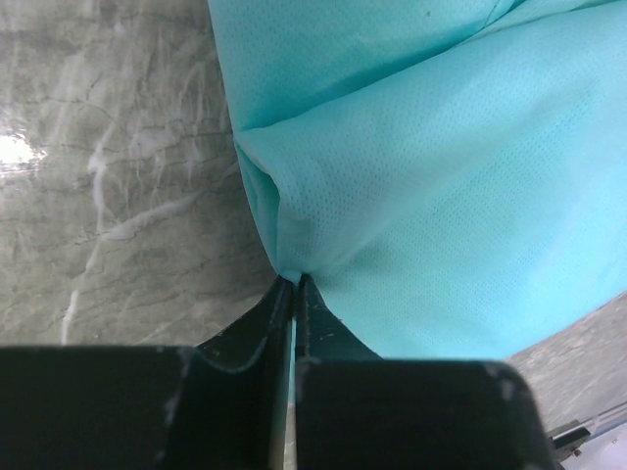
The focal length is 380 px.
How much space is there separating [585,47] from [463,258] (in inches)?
3.12

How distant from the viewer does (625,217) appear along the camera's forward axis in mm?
173

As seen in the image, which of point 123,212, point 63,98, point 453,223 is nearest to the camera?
point 63,98

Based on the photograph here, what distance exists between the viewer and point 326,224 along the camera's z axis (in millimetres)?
110

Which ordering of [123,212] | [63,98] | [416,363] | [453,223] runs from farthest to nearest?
1. [453,223]
2. [123,212]
3. [63,98]
4. [416,363]

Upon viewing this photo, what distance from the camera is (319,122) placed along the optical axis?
0.333 feet

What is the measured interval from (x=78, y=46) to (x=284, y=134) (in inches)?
2.01

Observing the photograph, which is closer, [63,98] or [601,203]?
[63,98]

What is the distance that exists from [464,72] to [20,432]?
0.375 feet

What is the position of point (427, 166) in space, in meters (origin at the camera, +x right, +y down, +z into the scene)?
(0.034, -0.021, 0.112)

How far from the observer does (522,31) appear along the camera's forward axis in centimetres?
10.8

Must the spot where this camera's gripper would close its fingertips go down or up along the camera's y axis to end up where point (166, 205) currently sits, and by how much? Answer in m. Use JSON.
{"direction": "up", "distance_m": 0.027}

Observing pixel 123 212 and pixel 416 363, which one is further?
pixel 123 212

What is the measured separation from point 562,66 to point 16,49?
0.459 feet

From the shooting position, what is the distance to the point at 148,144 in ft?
0.342

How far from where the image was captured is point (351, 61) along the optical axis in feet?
0.341

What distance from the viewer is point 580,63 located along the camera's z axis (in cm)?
11.1

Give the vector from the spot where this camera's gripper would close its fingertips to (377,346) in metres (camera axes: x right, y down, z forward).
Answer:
(0.035, 0.031, 0.023)

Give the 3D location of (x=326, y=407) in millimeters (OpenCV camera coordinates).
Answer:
(1, 14, 31)

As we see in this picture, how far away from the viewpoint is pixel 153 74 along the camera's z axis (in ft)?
0.313

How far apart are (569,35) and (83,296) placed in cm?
16.6

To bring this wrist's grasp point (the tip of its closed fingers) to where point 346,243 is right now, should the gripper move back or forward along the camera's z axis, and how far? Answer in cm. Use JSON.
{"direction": "back", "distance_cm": 2.3}

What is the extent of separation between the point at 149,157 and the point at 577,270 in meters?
0.192

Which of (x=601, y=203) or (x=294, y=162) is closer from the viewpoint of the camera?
(x=294, y=162)

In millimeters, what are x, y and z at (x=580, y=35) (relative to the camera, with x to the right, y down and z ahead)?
(77, -58, 109)

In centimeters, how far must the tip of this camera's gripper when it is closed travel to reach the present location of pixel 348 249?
3.0

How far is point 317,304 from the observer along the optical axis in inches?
4.38
